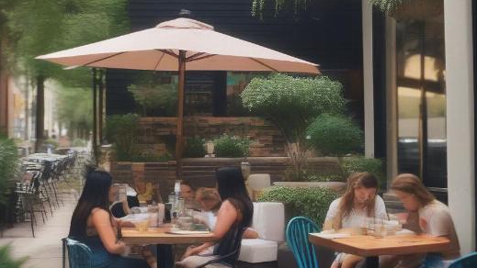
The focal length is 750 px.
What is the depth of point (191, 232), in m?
5.590
